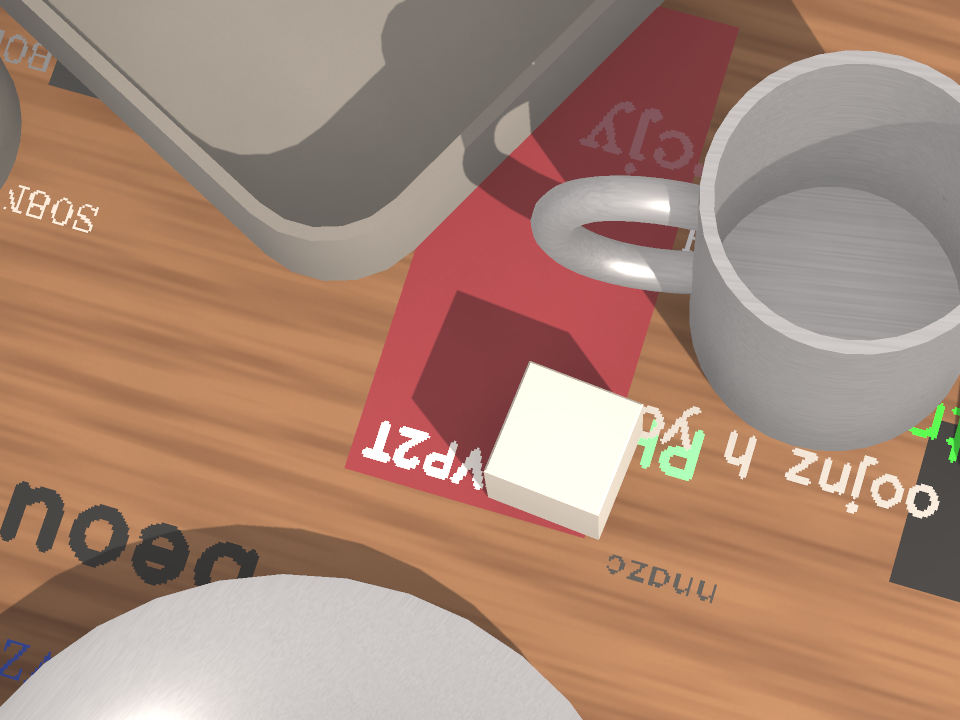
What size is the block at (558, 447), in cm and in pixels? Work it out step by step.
True span ≈ 3.0 cm
Edges: (503, 425), (624, 474)
Span in pixels = √((624 − 503)² + (474 − 425)²) = 131 px
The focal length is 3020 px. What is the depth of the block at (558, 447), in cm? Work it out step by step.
Distance from the camera = focal length × true span ÷ span in pixels = 3020 × 3.0 ÷ 131 = 69.2 cm
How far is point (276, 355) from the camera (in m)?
0.71
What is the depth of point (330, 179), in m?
0.72
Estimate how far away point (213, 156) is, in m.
0.73
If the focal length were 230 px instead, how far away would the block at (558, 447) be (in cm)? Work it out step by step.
Distance from the camera = focal length × true span ÷ span in pixels = 230 × 3.0 ÷ 131 = 5.3 cm
